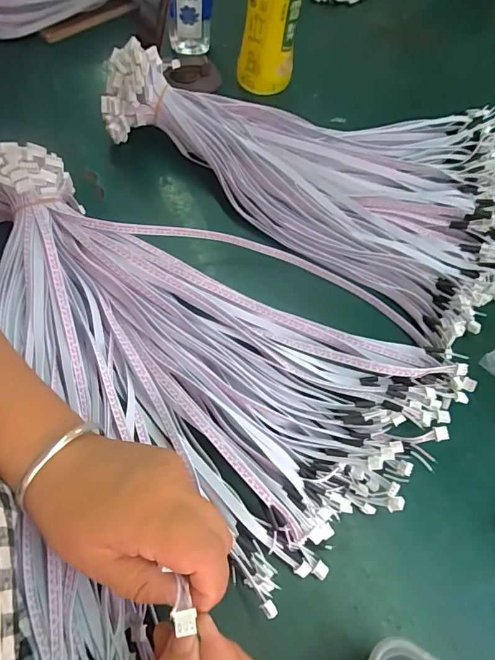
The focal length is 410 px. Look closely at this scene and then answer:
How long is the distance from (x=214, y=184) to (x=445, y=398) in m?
0.29

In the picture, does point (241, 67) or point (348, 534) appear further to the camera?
point (241, 67)

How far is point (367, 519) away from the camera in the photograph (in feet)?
0.93

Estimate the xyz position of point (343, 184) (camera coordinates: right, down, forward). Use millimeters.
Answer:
(92, -140, 421)

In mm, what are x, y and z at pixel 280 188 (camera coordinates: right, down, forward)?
(29, -133, 404)

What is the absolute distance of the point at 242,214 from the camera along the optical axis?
41.3 centimetres

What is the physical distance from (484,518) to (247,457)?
6.88 inches

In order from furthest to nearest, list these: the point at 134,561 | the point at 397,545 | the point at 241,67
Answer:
the point at 241,67 → the point at 397,545 → the point at 134,561

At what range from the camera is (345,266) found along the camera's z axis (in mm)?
387

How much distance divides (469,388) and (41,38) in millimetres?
654

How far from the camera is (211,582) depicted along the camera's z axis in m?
0.18

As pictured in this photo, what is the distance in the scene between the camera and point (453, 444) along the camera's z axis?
1.021ft

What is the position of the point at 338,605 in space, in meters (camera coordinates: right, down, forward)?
(0.057, 0.177, 0.260)

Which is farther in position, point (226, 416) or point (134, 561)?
point (226, 416)

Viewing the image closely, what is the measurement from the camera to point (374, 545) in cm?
27.9

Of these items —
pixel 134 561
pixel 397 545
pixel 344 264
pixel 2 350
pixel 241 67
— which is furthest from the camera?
pixel 241 67

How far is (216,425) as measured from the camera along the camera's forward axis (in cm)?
29.0

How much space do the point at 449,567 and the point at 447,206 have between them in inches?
12.15

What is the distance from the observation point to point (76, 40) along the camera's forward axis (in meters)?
0.59

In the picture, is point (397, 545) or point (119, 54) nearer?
point (397, 545)

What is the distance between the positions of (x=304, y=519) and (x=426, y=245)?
0.27m

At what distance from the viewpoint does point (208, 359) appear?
1.030 ft

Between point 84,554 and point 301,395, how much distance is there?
18.5 centimetres
